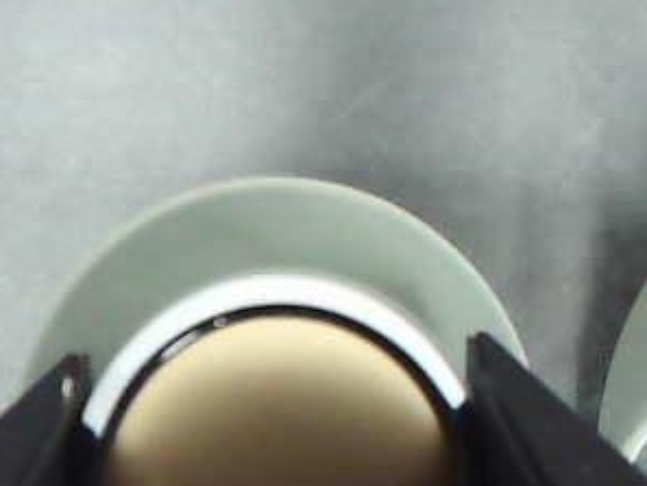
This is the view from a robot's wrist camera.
**Question:** the spot at 236,271 vs the spot at 14,96, which is further away
(A) the spot at 236,271
(B) the spot at 14,96
**Answer:** (B) the spot at 14,96

**Question:** I want to know how far the spot at 188,1 is from the camera.
(A) 16.3 inches
(B) 3.5 inches
(C) 7.6 inches
(D) 35.3 inches
**Answer:** (A) 16.3 inches

**Question:** Along the viewing direction, how far away is the spot at 22,79?
(A) 6.6 inches
(B) 15.0 inches
(C) 22.5 inches
(D) 9.9 inches
**Answer:** (B) 15.0 inches

